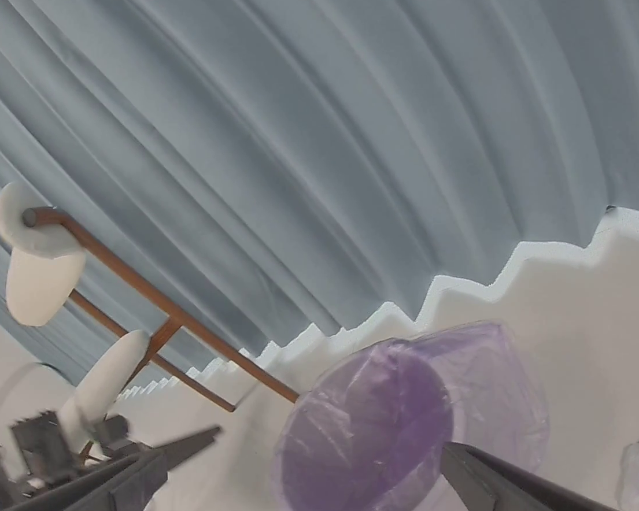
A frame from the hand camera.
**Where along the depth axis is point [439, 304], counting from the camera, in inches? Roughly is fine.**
Roughly 27 in.

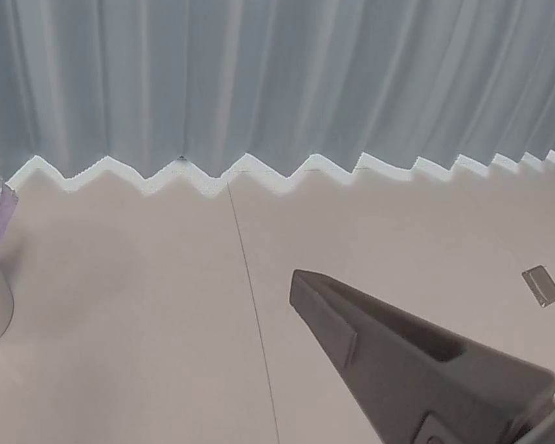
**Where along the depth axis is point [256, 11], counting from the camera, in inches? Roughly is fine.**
Roughly 24 in.

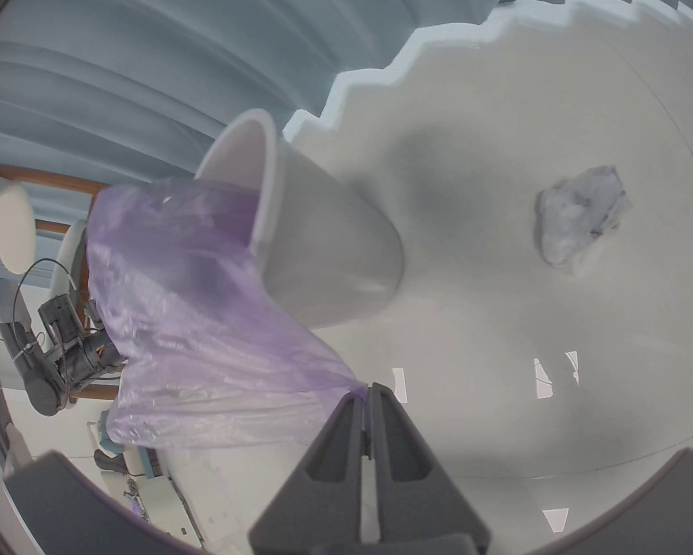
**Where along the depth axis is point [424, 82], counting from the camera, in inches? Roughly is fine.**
Roughly 13 in.

